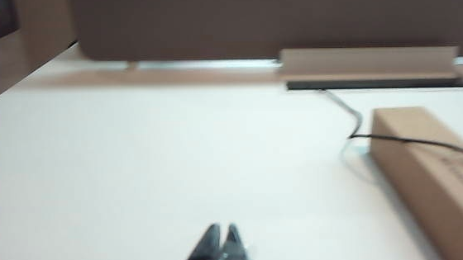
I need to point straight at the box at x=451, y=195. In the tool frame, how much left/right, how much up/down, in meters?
It's 0.166 meters to the right and 0.150 meters down in the gripper's frame.
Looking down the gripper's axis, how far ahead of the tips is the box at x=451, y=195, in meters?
0.168 meters in the pointing direction.
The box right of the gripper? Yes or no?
Yes.
